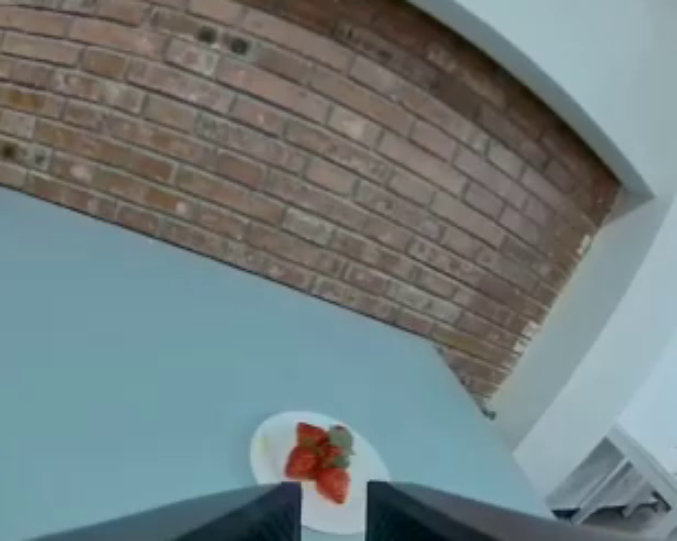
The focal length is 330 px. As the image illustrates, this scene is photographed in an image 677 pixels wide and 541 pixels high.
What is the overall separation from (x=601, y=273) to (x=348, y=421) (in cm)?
88.6

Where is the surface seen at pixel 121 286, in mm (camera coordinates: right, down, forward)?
(-340, 17, 470)

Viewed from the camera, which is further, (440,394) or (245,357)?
(440,394)

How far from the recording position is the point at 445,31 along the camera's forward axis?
0.670 meters

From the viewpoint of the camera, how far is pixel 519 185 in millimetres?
806

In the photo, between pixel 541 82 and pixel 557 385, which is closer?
pixel 541 82

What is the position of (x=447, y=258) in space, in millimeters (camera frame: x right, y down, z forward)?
(277, -35, 833)

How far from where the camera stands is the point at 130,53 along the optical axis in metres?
0.589

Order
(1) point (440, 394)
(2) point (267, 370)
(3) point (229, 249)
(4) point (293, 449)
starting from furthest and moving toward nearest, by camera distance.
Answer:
(3) point (229, 249) > (1) point (440, 394) > (2) point (267, 370) > (4) point (293, 449)

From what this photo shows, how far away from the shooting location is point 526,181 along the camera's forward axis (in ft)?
2.639

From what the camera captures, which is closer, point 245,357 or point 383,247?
point 245,357

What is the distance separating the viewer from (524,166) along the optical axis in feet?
2.600

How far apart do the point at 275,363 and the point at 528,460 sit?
3.075ft

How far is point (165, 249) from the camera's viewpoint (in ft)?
2.220

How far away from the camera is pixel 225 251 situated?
29.14 inches

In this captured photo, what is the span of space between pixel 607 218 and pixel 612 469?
1594mm

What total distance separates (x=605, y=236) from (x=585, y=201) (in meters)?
0.129

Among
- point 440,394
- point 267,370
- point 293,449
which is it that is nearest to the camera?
point 293,449

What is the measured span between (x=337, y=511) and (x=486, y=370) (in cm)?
86.4

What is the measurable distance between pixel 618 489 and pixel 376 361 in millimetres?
2063

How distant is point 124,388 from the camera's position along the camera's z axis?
29.6 cm

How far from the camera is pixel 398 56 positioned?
26.66 inches

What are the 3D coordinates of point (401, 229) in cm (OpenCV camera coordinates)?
(14.9, -9.9, 79.2)
